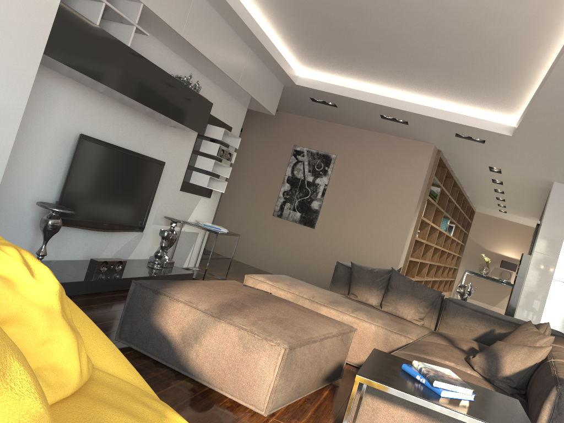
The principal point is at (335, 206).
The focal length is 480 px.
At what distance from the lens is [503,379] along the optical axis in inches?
107

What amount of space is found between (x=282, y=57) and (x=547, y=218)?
432cm

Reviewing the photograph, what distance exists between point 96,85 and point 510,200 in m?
8.32

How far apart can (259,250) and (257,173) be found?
1.26 m

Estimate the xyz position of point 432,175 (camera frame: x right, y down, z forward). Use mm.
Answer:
(1425, -449, 7090)

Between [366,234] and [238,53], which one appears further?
[366,234]

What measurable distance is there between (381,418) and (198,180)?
12.3 feet

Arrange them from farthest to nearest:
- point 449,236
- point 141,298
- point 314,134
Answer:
point 449,236 → point 314,134 → point 141,298

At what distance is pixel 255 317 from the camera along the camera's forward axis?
2.60 meters

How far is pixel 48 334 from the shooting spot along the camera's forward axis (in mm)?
1099

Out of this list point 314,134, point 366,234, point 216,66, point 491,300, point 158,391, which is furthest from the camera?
point 491,300

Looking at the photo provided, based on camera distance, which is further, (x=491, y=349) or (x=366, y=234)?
(x=366, y=234)

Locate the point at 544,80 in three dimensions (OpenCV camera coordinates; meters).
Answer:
(1.61, -0.97, 3.72)

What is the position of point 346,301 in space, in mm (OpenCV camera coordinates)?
(90, 789, 4031)

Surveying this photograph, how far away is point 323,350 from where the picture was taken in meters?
2.78

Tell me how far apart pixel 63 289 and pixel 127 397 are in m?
0.33

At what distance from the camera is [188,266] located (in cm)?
585

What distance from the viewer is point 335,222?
723 cm

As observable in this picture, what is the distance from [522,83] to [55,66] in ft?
12.0

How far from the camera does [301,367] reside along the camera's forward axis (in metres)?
2.52

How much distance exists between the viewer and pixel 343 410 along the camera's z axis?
9.18 feet

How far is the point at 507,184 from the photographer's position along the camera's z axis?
820cm

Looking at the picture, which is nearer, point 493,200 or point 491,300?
point 493,200
